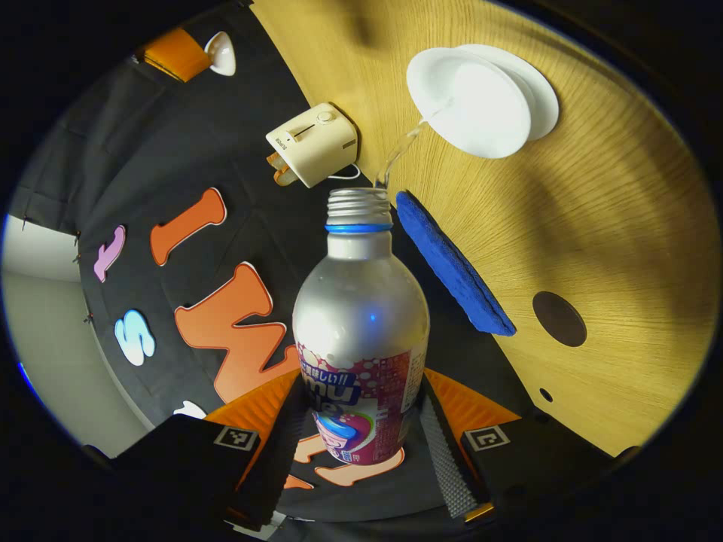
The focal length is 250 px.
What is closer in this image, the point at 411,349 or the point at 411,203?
the point at 411,349

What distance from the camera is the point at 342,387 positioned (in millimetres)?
88

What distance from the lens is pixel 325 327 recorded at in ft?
0.284

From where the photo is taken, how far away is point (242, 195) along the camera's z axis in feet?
1.786

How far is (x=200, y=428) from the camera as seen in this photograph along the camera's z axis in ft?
0.190

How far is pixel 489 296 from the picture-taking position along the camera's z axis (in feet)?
1.199

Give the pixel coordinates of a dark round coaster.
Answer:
(559, 318)

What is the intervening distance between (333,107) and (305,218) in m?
0.314

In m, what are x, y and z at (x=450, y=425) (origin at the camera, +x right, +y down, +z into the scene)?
(0.037, 0.072, 0.075)

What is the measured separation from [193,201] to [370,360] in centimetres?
68.0

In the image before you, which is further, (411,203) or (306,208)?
(306,208)

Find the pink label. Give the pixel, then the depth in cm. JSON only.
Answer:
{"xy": [361, 393], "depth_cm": 8.7}

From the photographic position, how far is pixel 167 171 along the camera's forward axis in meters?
0.473

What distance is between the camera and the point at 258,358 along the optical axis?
1.653 ft

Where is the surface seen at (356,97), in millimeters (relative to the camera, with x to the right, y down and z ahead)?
(-7, -336, 310)

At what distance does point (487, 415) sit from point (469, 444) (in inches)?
1.02

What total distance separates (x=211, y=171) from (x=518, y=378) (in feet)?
3.308

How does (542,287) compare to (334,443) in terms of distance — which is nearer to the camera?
(334,443)

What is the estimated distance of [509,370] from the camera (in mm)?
463
